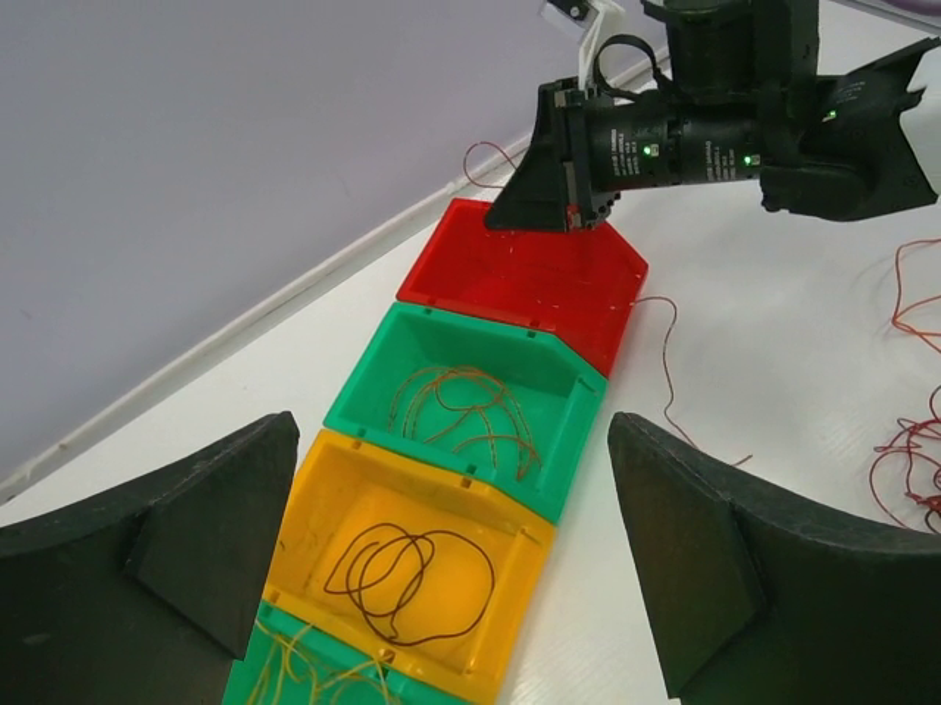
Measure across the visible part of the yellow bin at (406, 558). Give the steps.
True span ≈ 11.8 cm
Edge pixels: (372, 655), (438, 468)
Span in the image = √((438 − 372)² + (655 − 468)²) = 198 px
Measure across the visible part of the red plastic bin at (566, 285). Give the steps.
True span ≈ 18.0 cm
Edge pixels: (433, 236), (631, 309)
Span in the image = √((631 − 433)² + (309 − 236)²) = 211 px
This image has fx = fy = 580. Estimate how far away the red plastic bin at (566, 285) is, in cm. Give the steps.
Distance from the camera = focal length × true span ÷ span in the image = 580 × 18.0 ÷ 211 = 49.5 cm
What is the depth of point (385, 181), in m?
0.62
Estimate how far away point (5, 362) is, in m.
0.52
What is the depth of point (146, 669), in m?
0.08
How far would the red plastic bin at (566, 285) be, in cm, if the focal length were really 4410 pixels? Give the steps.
Distance from the camera = focal length × true span ÷ span in the image = 4410 × 18.0 ÷ 211 = 376.2 cm
